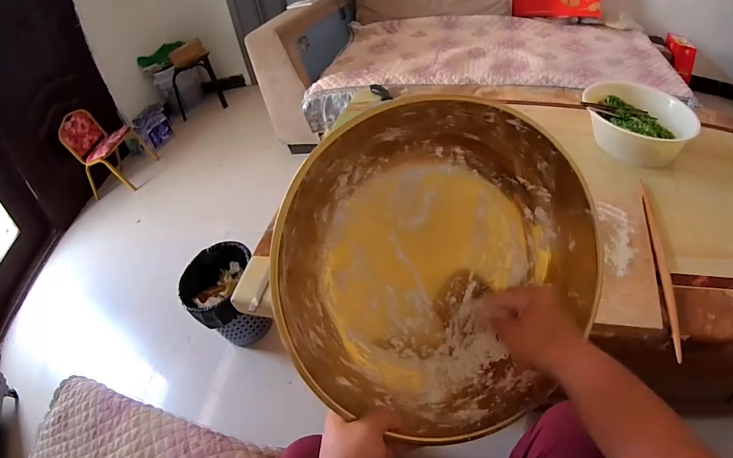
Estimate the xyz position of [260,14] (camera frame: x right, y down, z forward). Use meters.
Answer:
(-0.927, -1.736, 2.921)

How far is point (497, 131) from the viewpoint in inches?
14.99

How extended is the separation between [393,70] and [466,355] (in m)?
1.434

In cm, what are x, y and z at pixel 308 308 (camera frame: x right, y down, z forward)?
(-5.5, 7.2, 37.2)

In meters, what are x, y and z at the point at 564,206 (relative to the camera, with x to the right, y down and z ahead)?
(0.201, -0.027, 0.385)

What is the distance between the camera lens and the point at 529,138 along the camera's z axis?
36.1 cm

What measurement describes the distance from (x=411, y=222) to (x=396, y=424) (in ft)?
0.639

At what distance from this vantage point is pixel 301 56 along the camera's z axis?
1693mm

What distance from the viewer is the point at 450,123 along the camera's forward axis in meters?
0.374

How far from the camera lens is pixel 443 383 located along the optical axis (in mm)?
403

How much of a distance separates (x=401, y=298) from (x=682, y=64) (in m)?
2.354

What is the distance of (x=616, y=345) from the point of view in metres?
0.568

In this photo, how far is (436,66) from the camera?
1.572 metres

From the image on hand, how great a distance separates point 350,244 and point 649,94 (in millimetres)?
953

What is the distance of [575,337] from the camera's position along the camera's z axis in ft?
0.960

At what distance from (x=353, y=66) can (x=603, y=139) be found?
45.63 inches

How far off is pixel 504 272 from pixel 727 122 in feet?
3.761

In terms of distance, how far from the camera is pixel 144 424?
720 millimetres
